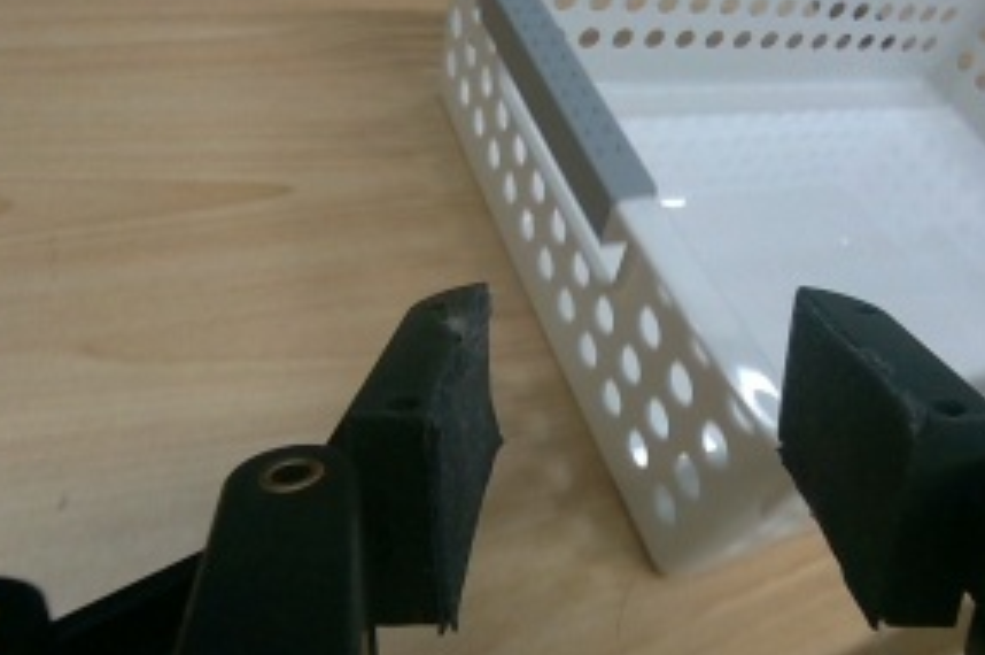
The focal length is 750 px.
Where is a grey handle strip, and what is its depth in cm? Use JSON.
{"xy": [566, 81], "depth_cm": 16.7}
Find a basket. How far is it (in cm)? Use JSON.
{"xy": [876, 222], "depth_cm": 30.3}
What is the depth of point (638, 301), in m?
0.166
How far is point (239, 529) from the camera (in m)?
0.063
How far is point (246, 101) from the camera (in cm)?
24.5
